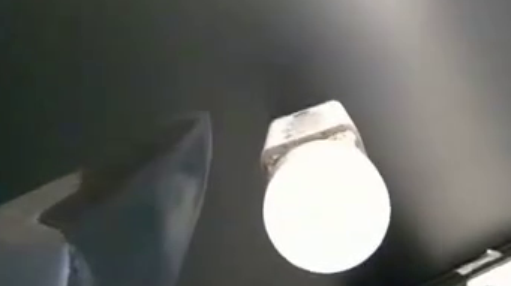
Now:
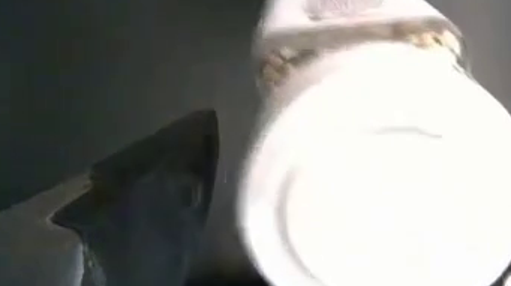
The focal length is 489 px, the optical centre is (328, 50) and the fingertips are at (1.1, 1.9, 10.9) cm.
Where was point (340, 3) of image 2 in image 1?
[301, 125]
